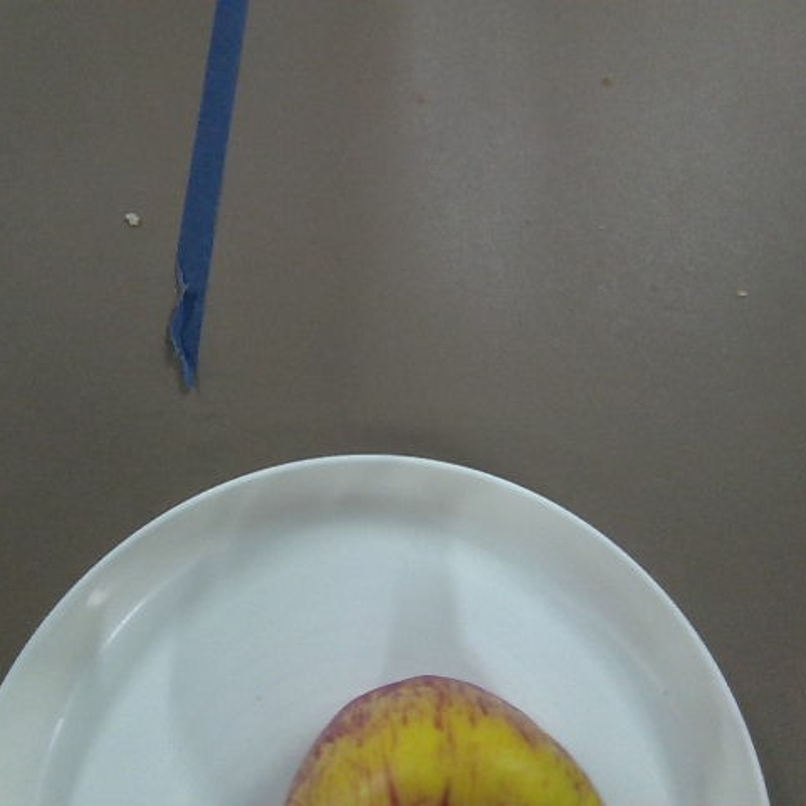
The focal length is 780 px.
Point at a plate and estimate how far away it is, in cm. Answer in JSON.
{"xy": [244, 588], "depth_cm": 19.4}
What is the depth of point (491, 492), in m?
0.19
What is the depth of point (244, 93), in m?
0.23
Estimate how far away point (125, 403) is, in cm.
20.9
